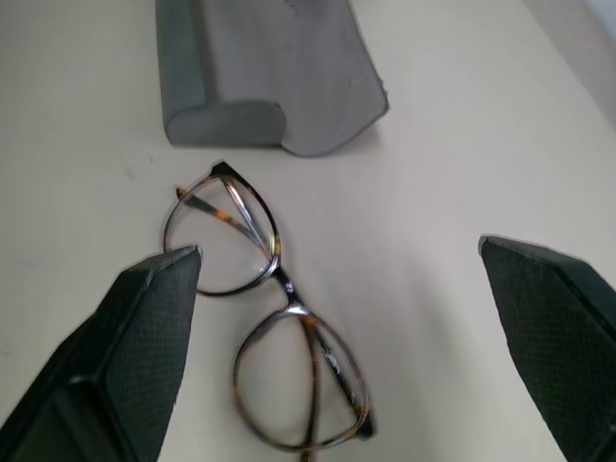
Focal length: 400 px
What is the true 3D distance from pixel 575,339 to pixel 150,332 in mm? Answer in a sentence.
In the real scene, pixel 575,339 and pixel 150,332 are separated by 73 millimeters, point to point.
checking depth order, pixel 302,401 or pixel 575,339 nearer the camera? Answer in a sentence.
Measured from the camera, the closer of pixel 302,401 and pixel 575,339 is pixel 575,339.
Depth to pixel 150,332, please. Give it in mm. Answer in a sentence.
Pixel 150,332 appears at a camera distance of 69 millimeters.
